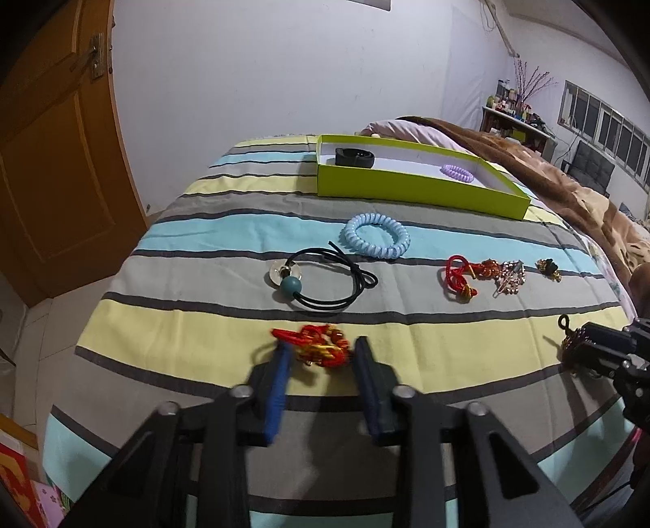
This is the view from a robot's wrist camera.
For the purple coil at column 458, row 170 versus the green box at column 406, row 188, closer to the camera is the green box.
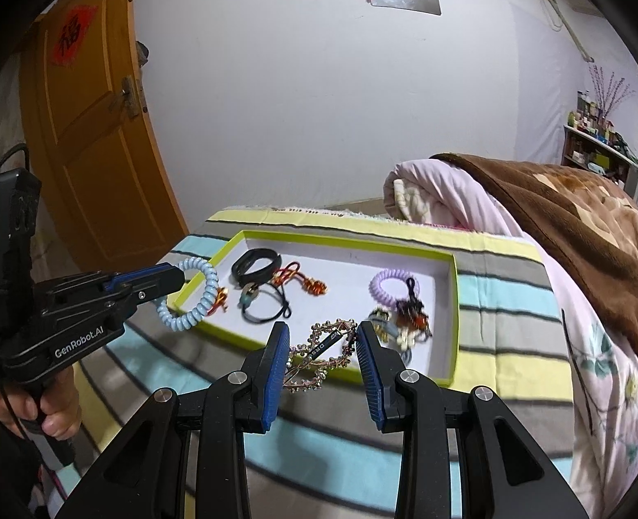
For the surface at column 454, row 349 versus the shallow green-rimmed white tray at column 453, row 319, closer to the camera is the surface at column 454, row 349.
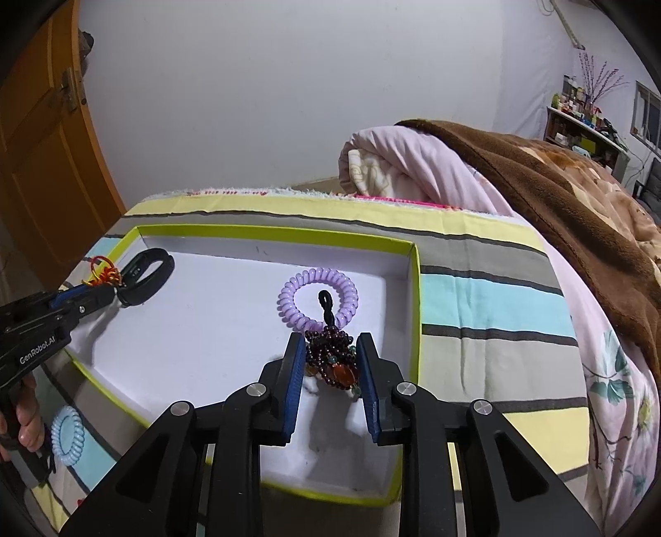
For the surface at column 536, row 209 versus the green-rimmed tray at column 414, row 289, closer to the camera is the green-rimmed tray at column 414, row 289.
